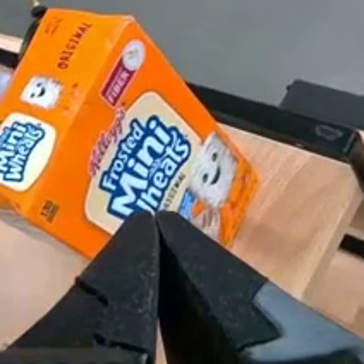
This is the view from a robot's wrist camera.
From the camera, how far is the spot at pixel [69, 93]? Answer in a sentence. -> The z-distance from the camera to the spot at pixel [69, 93] is 15.3 cm.
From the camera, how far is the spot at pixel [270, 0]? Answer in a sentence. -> The z-distance from the camera to the spot at pixel [270, 0] is 165.0 cm.
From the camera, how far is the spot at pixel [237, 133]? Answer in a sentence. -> The z-distance from the camera to the spot at pixel [237, 133] is 28.0 cm.
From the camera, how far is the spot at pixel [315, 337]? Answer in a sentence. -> The z-distance from the camera to the spot at pixel [315, 337] is 6.5 cm.
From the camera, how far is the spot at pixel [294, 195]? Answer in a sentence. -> The z-distance from the camera to the spot at pixel [294, 195] is 26.1 cm.
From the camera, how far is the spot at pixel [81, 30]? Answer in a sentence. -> The z-distance from the camera to the spot at pixel [81, 30] is 16.2 cm.
